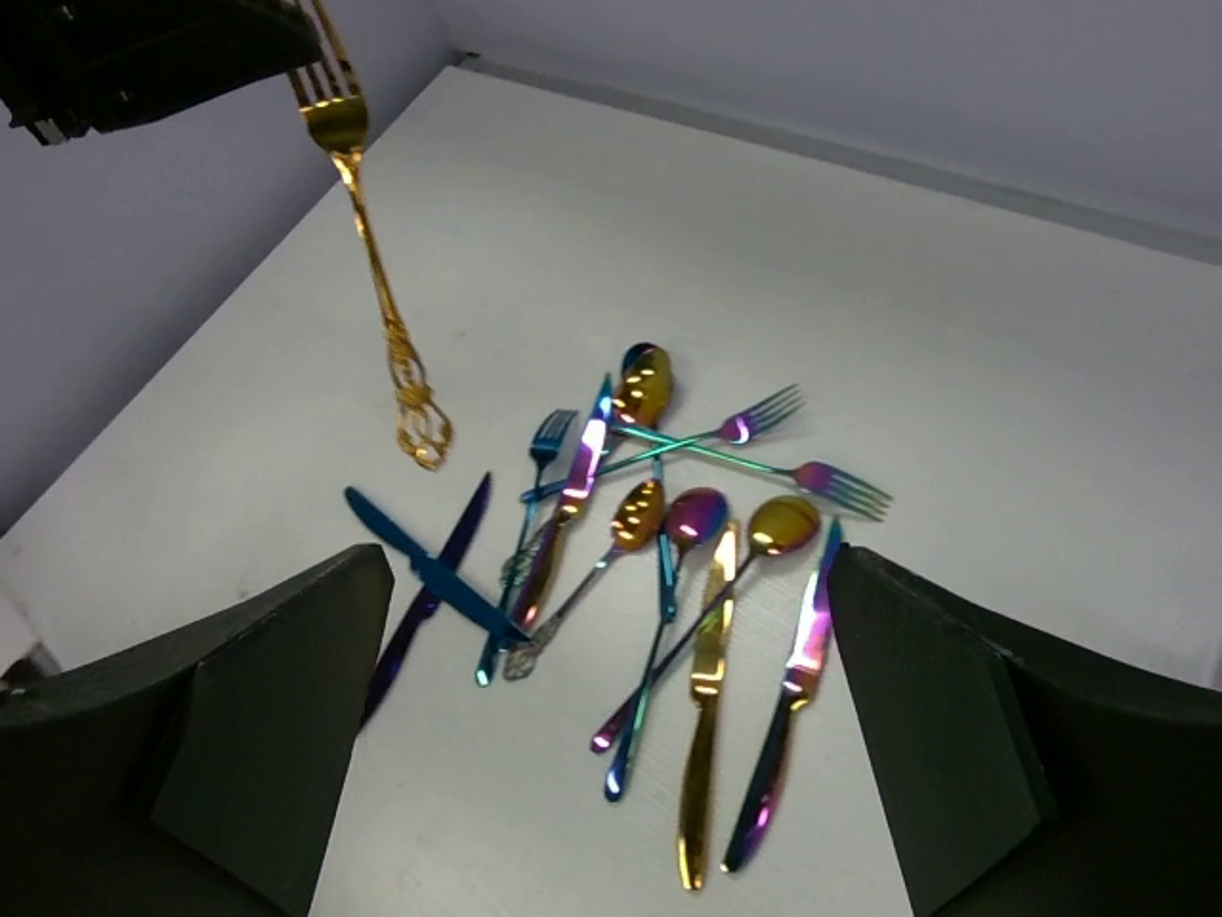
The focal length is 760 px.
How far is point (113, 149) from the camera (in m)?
0.665
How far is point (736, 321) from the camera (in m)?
0.576
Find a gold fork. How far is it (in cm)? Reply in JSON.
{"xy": [333, 106], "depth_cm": 30.0}
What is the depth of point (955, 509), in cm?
46.2
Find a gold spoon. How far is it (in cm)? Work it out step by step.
Position in the image: (638, 516)
Edge pixels: (519, 678), (661, 487)
Size in the image = sqrt((661 - 519)^2 + (678 - 487)^2) = 238 px
Actual size: about 15.7 cm
Distance = focal length * actual size / size in the image = 760 * 15.7 / 238 = 50.1 cm
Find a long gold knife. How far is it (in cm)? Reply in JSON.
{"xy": [715, 631], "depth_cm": 46.5}
